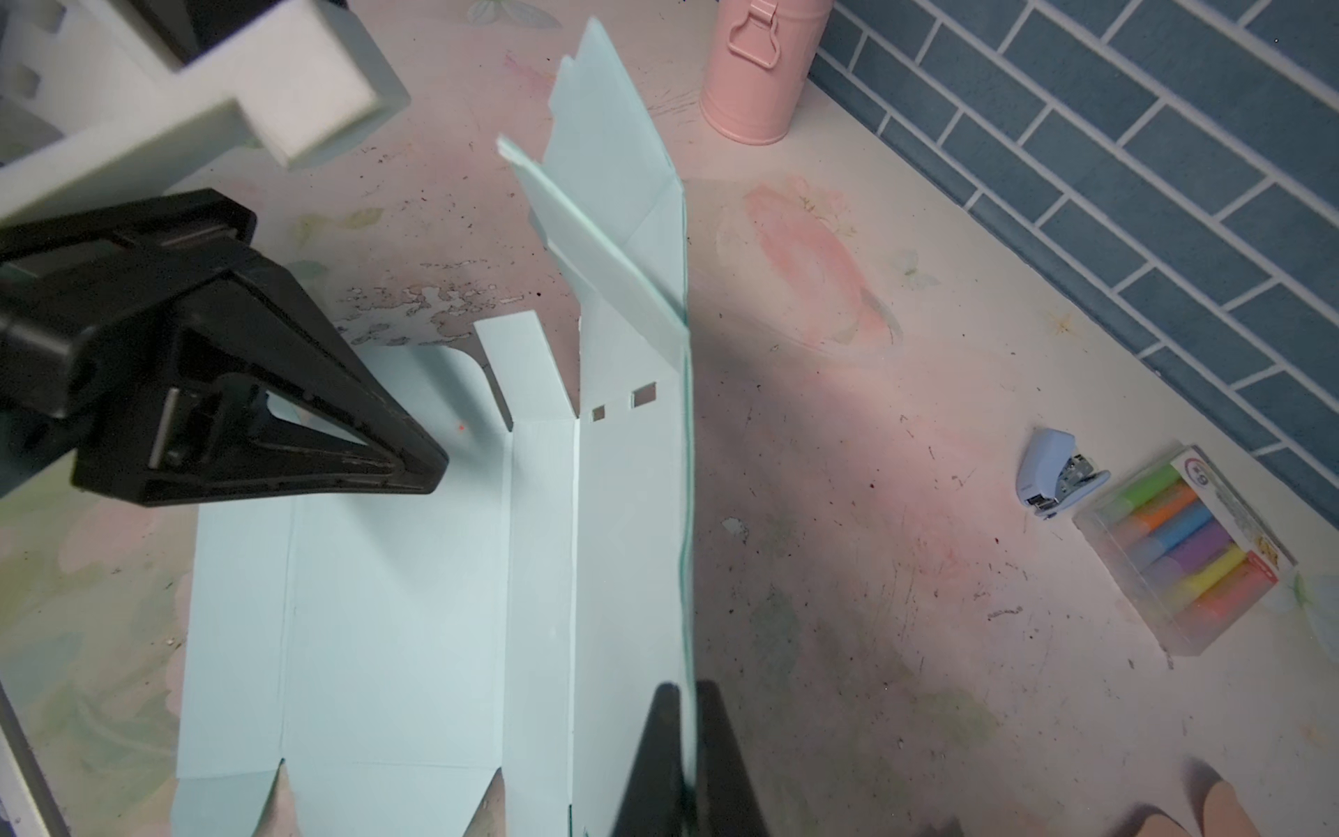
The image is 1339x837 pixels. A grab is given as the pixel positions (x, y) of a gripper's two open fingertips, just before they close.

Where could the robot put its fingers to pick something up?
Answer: [[1013, 433], [1069, 523]]

